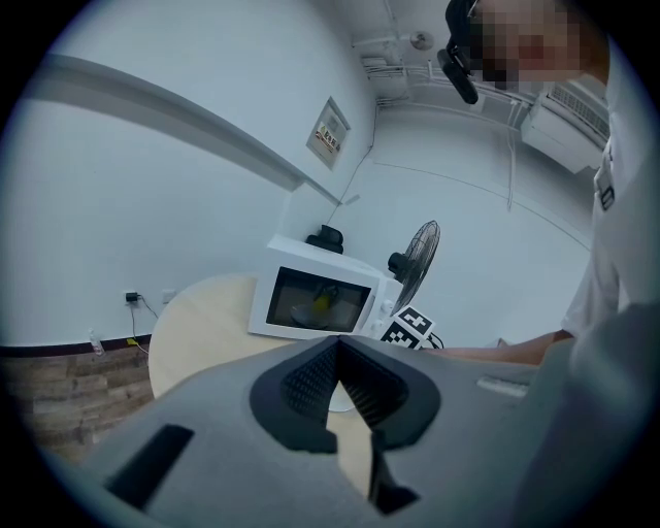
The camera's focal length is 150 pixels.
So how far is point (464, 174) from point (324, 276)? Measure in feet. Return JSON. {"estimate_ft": 6.3}
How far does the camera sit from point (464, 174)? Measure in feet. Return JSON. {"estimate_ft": 4.0}
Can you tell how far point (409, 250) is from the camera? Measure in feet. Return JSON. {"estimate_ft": 3.6}
